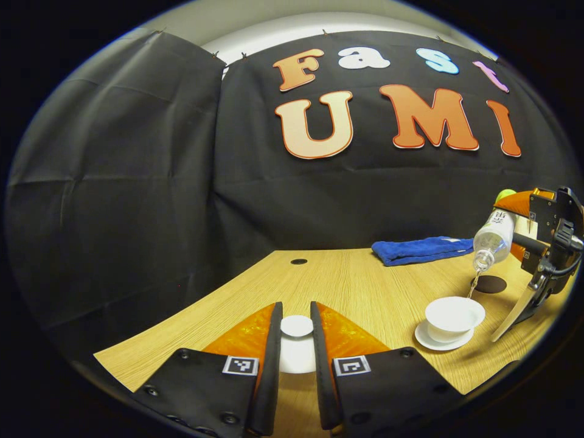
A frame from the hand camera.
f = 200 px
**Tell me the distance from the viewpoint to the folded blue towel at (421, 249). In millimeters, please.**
approximately 497 millimeters

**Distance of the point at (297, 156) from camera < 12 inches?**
no

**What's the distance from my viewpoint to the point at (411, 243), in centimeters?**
approximately 57.9 centimeters

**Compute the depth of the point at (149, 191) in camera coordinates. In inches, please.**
approximately 19.3 inches

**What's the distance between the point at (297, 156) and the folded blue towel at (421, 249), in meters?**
approximately 0.579 meters

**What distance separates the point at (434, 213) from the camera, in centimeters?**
approximately 57.1 centimeters

